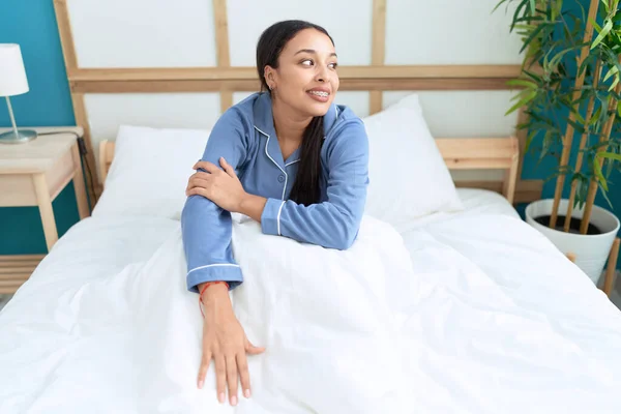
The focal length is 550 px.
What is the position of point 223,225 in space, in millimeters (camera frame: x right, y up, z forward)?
(-206, -43, 1296)

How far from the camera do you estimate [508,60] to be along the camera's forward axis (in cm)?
222

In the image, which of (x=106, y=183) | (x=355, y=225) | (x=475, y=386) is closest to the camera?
(x=475, y=386)

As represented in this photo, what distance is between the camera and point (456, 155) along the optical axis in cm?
225

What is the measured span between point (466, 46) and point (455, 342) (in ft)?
4.62

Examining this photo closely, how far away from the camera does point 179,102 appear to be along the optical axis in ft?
7.43

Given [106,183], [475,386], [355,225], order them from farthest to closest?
[106,183], [355,225], [475,386]

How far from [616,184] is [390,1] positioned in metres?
1.22

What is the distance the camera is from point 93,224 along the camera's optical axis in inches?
73.8

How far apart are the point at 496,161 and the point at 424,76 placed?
458 millimetres

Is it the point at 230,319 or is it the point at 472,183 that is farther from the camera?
the point at 472,183

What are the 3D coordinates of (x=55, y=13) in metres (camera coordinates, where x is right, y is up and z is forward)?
(-0.99, 0.75, 2.13)

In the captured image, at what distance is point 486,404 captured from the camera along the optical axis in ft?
3.41

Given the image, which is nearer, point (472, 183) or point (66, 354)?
point (66, 354)

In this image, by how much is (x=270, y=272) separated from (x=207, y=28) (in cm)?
135

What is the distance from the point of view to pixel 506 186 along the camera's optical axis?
2309mm

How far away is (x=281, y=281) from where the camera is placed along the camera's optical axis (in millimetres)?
1153

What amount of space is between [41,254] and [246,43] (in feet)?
4.26

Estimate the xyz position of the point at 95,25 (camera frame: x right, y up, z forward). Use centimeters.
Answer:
(-83, 71, 214)

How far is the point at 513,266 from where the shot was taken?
1527 millimetres

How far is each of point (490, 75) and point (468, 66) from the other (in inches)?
3.8

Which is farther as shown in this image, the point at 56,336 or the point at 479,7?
the point at 479,7

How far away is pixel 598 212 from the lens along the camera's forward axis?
221 centimetres
